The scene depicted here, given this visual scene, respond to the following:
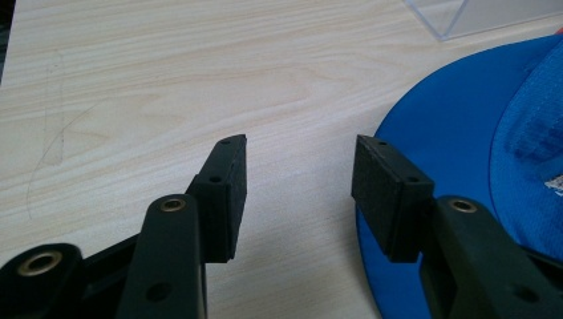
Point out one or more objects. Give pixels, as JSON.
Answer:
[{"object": "clear rack", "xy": [465, 16]}]

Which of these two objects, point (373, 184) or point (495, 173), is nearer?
point (373, 184)

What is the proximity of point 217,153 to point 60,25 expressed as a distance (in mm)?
192

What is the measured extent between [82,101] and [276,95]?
0.11 meters

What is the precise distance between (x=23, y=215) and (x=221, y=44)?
0.14 meters

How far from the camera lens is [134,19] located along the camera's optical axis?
20.4cm

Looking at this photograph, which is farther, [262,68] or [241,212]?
[262,68]

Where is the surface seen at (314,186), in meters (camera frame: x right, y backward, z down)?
(0.017, -0.145, 0.014)

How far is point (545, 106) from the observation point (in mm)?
128

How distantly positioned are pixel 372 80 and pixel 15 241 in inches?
8.03

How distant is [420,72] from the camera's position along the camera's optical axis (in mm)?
184

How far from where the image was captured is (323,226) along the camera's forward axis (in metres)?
0.14

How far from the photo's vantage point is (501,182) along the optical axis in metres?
0.13

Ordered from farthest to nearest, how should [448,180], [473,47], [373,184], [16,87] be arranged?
[473,47] → [16,87] → [448,180] → [373,184]

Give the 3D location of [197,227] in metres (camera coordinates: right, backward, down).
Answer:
(-0.019, -0.066, 0.016)

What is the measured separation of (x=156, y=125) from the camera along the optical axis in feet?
0.52

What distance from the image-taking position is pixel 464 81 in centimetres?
10.8

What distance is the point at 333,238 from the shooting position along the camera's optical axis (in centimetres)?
13.3
